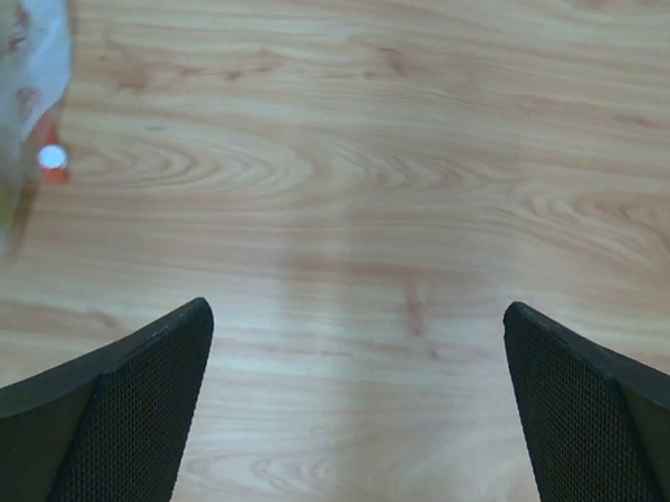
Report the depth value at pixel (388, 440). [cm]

35 centimetres

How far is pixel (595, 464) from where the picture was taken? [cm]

9 centimetres

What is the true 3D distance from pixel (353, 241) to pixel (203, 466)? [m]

0.18 metres

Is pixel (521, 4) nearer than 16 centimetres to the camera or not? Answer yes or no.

no

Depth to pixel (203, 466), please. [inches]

14 inches

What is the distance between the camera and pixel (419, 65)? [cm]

36 centimetres

